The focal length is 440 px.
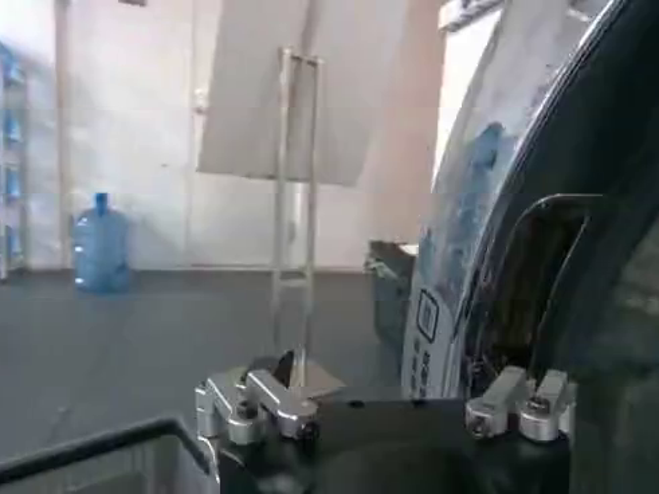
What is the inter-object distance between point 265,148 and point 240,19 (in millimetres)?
343

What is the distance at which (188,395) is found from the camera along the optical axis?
1.371m

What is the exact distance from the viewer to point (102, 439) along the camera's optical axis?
727 mm

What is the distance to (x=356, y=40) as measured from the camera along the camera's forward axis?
4.404ft

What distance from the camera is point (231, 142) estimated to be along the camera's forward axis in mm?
1263

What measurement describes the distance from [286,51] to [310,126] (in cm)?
22.7

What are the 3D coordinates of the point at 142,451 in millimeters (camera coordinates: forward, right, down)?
(738, -309, 340)

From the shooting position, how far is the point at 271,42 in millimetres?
1213

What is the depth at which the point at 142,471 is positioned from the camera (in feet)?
2.379

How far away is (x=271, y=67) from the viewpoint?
1238 millimetres

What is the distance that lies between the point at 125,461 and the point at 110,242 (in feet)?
6.472

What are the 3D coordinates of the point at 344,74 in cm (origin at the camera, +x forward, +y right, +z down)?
(136.6, 4.8, -53.6)

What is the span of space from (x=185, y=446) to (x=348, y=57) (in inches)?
44.83

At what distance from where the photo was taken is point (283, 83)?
126.2 centimetres

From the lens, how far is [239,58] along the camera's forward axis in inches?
46.67

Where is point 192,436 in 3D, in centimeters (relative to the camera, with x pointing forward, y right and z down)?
(72.7, -22.4, 31.2)
